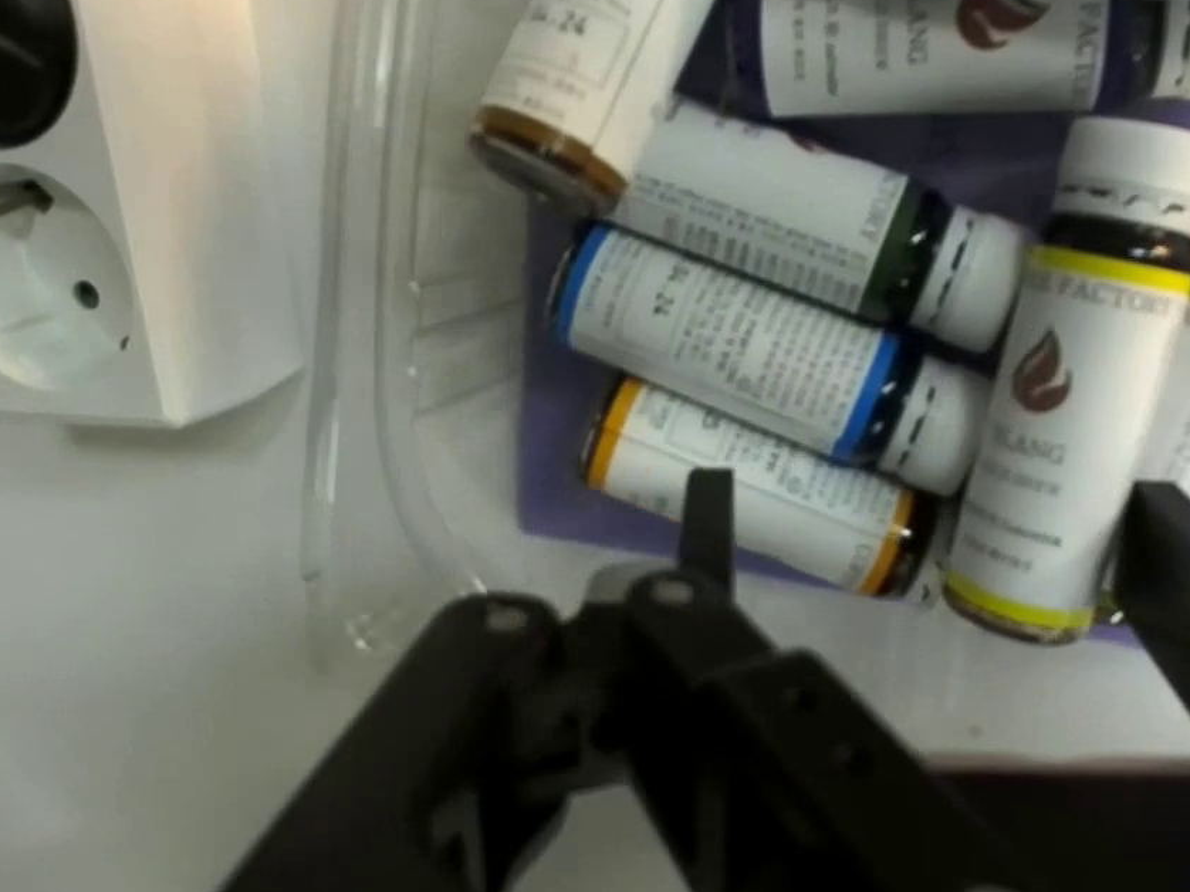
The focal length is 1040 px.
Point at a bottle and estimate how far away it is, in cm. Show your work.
Location: (1106, 284)
Opposite edges: (1004, 634), (1154, 126)
Size in pixels = √((1154 - 1004)² + (634 - 126)²) = 530 px
Real size ≈ 7.8 cm
Depth = focal length · real size / size in pixels = 1040 · 7.8 / 530 = 15.3 cm
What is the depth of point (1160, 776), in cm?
9.5
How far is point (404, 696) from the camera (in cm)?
10.2
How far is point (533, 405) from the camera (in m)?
0.215
